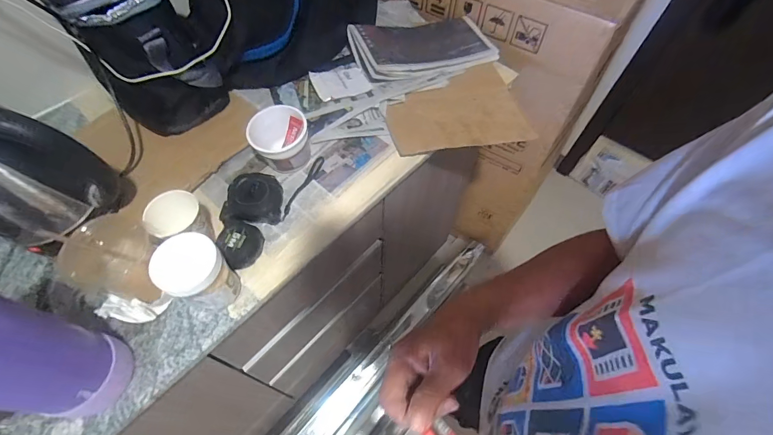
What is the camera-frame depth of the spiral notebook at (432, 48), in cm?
79.5
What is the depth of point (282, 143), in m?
0.567
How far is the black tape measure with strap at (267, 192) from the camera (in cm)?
59.0
